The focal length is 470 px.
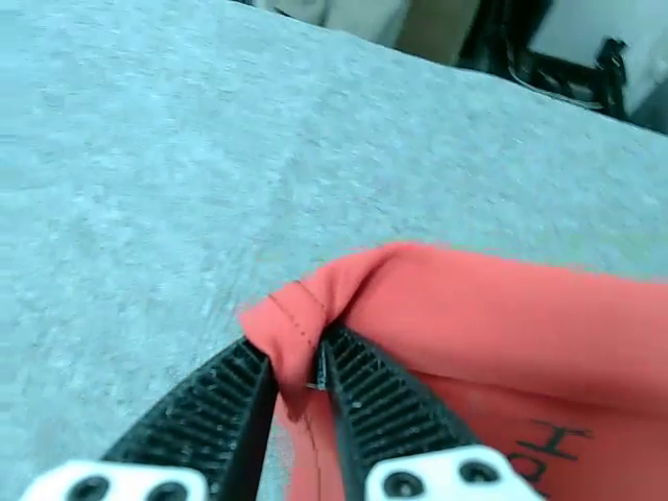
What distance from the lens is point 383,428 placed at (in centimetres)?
8.9

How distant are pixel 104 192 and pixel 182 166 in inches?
2.62

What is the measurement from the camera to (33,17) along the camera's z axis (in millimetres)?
501

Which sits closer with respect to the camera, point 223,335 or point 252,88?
point 223,335

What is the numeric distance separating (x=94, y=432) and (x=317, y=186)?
25.1 cm

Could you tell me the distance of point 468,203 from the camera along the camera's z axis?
1.397ft

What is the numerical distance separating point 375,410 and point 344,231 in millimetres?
308

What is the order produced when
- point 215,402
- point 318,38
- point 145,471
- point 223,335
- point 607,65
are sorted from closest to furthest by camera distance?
point 145,471 < point 215,402 < point 223,335 < point 318,38 < point 607,65

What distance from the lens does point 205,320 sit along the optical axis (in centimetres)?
35.0

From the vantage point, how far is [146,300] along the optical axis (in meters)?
0.354

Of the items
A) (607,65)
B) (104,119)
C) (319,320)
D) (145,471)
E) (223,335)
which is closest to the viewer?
(145,471)

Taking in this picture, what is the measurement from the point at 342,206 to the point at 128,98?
232 millimetres

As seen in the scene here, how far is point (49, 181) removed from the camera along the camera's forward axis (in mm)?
399

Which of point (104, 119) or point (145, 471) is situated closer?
point (145, 471)

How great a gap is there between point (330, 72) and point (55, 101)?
26.6cm

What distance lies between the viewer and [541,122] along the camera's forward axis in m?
0.485

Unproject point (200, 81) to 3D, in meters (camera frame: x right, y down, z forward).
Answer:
(-0.121, -0.164, 0.474)

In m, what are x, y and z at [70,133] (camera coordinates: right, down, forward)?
(-0.226, -0.101, 0.426)

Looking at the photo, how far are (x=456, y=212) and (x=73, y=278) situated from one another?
31.6cm

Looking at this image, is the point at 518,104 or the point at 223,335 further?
the point at 518,104

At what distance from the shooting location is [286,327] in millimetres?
125

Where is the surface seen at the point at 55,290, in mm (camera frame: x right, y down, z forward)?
(-197, 33, 352)

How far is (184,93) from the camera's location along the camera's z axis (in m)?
0.463
